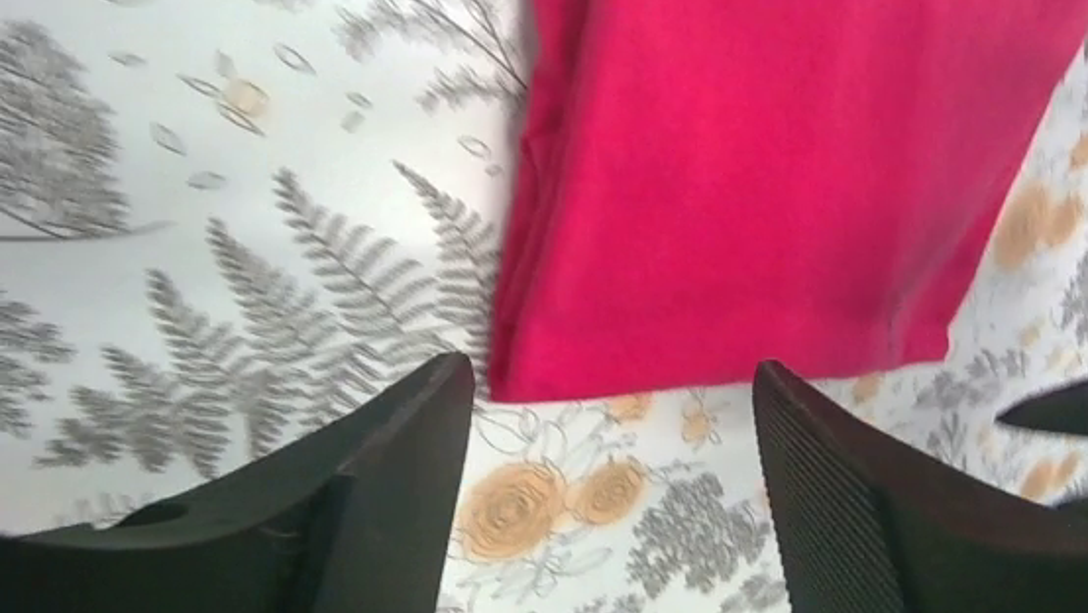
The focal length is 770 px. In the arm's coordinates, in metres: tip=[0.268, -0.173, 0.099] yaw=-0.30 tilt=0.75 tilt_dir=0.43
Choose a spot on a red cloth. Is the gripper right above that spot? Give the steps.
Red cloth: pixel (814, 10)
Spot straight below the gripper: (431, 245)
Gap right in the image ≈ 0.111 m
Gap up in the image ≈ 0.060 m
Image right, in the arm's axes = (cos(yaw), sin(yaw)) = (cos(-0.30), sin(-0.30)) = (0.955, -0.296)
Image up, in the arm's axes = (-sin(yaw), cos(yaw)) = (0.296, 0.955)
Move = gap right × image right + gap up × image up = 0.111 × (0.955, -0.296) + 0.060 × (0.296, 0.955) = (0.124, 0.024) m
New position = tip + move = (0.268, -0.173) + (0.124, 0.024) = (0.392, -0.149) m
Distance to move = √(0.124² + 0.024²) = 0.126 m
Lined up (within 0.02 m)? 0.126 ≥ 0.02, so no
